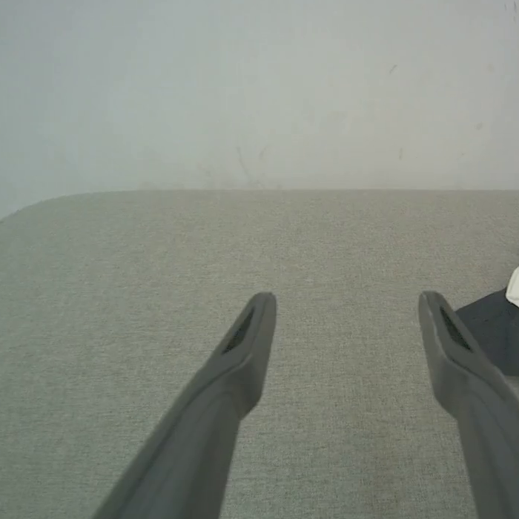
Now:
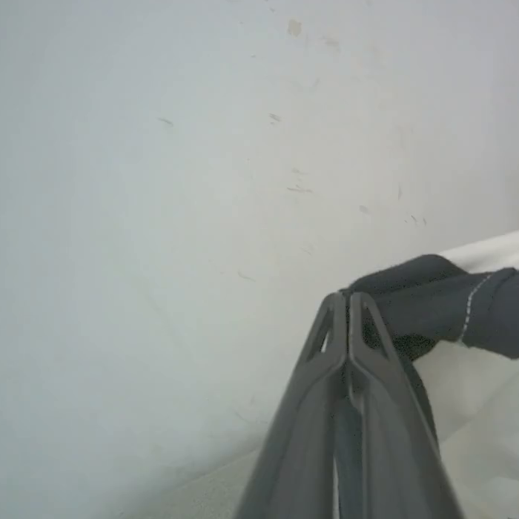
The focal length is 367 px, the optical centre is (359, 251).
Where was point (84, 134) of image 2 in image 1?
out of view
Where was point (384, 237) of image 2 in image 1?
[440, 14]
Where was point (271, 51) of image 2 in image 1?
out of view
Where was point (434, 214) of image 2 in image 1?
[504, 8]
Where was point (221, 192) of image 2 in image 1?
out of view
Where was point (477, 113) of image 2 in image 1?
out of view
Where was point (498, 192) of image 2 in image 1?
out of view
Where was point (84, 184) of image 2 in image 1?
out of view
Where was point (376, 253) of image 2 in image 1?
[425, 30]
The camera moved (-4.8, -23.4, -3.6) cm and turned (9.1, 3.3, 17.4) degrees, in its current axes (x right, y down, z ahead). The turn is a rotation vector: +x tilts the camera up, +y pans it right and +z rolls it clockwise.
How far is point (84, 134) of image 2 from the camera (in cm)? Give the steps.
Match in image 1: out of view, so can't triangulate
Estimated depth ~ 32.0 cm
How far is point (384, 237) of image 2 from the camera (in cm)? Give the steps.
Match in image 1: (440, 14)
Lens distortion: too large to triangulate
Estimated depth ~ 57.2 cm
